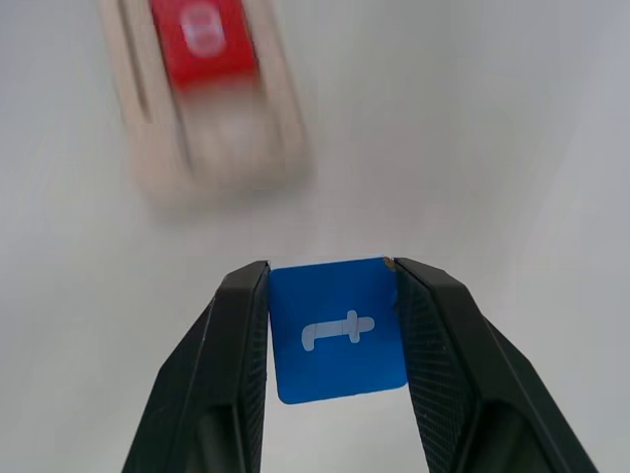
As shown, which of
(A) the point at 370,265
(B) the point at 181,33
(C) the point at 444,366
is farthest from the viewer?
(B) the point at 181,33

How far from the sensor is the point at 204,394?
5.8cm

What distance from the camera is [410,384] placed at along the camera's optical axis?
88 millimetres

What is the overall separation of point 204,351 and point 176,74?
116 mm

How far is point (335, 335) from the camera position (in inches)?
3.84

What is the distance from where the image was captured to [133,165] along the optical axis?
0.144 m

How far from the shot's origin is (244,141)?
0.150m

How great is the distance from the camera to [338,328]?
9.7cm

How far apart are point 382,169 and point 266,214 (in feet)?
0.160

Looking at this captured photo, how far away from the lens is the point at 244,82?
0.498ft

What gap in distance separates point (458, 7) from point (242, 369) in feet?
0.588

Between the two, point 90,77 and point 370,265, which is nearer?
point 370,265

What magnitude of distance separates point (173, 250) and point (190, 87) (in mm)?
60

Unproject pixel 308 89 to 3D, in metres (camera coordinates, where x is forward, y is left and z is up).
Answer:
(0.157, 0.003, 0.057)

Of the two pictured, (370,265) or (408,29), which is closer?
(370,265)

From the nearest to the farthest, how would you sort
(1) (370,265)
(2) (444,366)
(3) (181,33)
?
1. (2) (444,366)
2. (1) (370,265)
3. (3) (181,33)

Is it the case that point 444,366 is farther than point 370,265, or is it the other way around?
point 370,265

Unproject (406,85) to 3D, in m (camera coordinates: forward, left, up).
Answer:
(0.166, -0.037, 0.062)

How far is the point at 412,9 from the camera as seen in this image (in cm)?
17.2

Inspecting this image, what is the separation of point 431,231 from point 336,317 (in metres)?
0.076

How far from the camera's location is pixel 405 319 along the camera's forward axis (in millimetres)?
90

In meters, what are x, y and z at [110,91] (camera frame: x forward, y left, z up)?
(0.148, 0.075, 0.053)

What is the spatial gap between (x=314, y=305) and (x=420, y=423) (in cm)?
3.4
